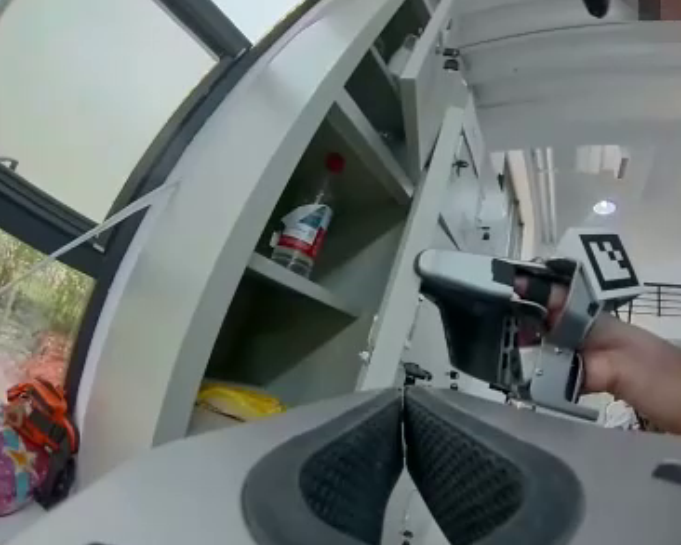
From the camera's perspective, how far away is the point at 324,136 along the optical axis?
467mm

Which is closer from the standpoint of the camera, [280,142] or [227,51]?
[280,142]

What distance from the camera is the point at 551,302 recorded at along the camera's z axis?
17.3 centimetres

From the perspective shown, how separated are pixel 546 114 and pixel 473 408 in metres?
2.215

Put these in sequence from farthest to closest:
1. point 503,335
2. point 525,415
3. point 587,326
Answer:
1. point 503,335
2. point 587,326
3. point 525,415

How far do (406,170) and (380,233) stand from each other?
0.465ft

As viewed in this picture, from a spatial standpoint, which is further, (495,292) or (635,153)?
(635,153)

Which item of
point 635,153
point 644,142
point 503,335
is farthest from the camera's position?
point 635,153

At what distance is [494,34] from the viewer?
3.997ft

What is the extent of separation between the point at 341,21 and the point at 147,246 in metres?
0.612

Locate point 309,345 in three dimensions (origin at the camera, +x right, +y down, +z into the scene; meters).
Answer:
(-0.064, 0.146, 0.570)

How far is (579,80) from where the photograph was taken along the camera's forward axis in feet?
3.819

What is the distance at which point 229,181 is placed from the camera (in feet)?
1.135

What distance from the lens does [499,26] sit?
1.155 meters

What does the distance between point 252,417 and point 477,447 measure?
37.4 centimetres

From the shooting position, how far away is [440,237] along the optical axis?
0.600 meters

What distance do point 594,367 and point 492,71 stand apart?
213.5 cm

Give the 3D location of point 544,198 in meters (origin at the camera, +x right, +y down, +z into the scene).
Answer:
(4.322, -1.617, 4.867)

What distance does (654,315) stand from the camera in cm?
363.6

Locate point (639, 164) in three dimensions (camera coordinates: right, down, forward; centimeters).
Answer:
(514.5, -192.2, 297.6)

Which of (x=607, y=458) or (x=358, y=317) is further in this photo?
(x=358, y=317)

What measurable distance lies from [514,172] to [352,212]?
5.361 m

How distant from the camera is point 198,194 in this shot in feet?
1.400
